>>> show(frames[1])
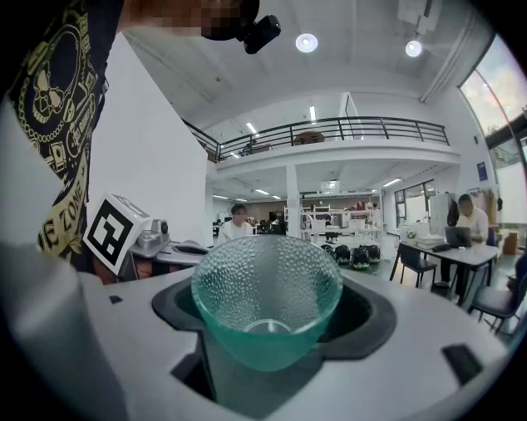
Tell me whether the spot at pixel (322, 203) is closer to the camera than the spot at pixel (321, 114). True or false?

False.

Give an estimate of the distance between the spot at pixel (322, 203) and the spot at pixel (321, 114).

4.90 m.

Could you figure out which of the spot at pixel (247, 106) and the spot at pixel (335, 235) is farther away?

The spot at pixel (335, 235).

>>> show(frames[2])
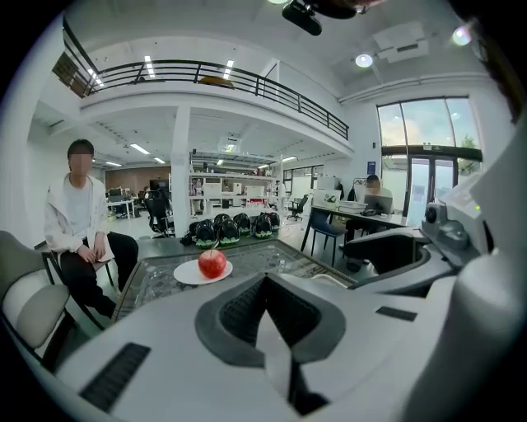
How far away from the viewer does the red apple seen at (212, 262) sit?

0.30 m.

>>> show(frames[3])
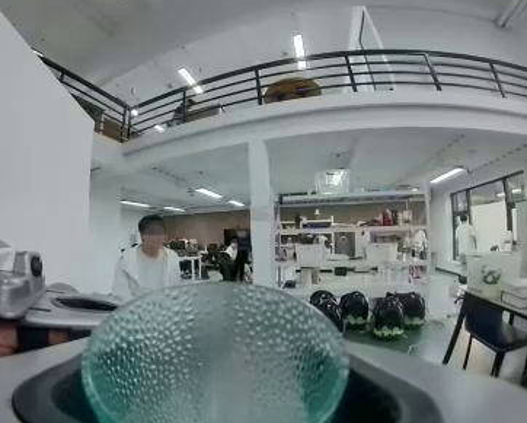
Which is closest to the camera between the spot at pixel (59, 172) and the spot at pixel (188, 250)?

The spot at pixel (59, 172).

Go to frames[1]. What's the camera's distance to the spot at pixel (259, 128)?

5.80 m.

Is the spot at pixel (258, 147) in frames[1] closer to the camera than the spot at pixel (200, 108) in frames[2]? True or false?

False.

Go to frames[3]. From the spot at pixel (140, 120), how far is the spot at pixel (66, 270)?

3.74 m.

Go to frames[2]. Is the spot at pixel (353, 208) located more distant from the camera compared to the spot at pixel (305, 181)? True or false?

False.

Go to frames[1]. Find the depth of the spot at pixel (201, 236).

1.57 m.

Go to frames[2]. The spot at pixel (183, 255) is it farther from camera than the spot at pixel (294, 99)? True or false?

False.

